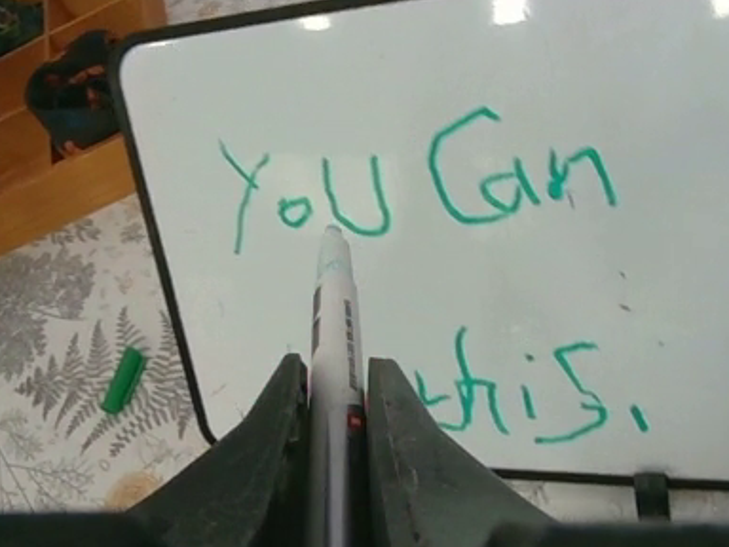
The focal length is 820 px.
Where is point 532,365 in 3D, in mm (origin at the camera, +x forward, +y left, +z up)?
(338, -69, -38)

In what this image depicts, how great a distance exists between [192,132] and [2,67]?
0.41 m

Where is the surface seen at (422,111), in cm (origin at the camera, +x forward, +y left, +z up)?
(31.3, -2.2, 6.2)

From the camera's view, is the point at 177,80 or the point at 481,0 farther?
the point at 177,80

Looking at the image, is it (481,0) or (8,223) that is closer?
(481,0)

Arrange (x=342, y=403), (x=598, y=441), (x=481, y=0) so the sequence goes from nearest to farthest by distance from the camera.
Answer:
(x=342, y=403) < (x=481, y=0) < (x=598, y=441)

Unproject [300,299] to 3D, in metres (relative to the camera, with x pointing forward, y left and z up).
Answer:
(0.363, 0.028, -0.011)

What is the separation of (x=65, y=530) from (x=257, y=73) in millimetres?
311

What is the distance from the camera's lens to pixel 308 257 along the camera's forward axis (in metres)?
0.35

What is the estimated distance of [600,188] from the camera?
0.30 m

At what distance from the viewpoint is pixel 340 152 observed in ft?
1.08

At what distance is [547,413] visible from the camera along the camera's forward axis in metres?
0.34

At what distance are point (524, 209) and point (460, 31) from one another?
71 mm

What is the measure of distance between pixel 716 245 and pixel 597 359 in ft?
0.21

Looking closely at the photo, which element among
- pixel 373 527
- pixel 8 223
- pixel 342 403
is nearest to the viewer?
pixel 373 527

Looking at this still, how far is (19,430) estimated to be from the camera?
20.01 inches

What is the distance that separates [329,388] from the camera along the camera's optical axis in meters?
0.13

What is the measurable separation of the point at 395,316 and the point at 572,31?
0.14 meters

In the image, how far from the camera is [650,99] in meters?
0.29

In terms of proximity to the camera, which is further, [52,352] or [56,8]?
[56,8]

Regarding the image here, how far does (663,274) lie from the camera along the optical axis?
0.31 metres

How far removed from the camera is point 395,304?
13.73 inches

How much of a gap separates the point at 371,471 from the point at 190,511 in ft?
0.12
